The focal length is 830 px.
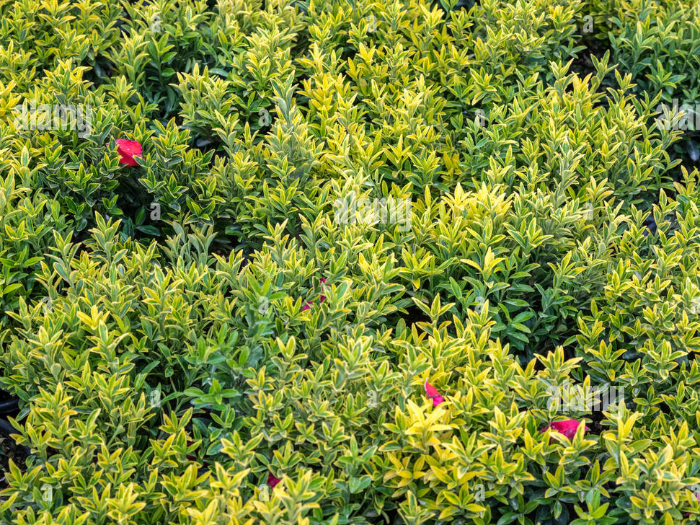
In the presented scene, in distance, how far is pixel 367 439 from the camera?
3.21 m

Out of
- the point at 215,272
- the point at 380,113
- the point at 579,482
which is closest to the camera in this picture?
the point at 579,482

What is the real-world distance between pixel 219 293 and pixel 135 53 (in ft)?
5.74

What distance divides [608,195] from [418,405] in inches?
65.5

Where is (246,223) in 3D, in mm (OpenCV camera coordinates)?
(-503, -191, 4040)

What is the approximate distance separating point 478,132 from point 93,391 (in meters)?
2.29

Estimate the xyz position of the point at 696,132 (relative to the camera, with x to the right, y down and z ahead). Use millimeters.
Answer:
(1972, -741, 4664)

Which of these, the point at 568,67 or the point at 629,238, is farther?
the point at 568,67

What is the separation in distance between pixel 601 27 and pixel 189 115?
2.58 meters

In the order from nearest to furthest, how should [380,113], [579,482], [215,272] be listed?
[579,482] → [215,272] → [380,113]

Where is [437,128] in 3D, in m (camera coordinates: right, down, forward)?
(0.48, -0.73, 4.51)

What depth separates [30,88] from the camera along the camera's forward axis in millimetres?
4417

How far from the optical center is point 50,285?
3.58 metres

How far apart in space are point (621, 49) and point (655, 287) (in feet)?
6.18

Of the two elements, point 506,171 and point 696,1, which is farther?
point 696,1

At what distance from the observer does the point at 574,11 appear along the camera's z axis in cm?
496

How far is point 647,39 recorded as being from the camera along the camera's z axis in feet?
15.4

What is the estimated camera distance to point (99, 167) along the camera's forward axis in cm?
409

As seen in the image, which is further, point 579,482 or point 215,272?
point 215,272

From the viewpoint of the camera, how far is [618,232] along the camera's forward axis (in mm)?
4095

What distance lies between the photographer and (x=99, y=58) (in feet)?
16.1

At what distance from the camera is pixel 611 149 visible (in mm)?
4188

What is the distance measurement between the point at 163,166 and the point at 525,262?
6.00ft
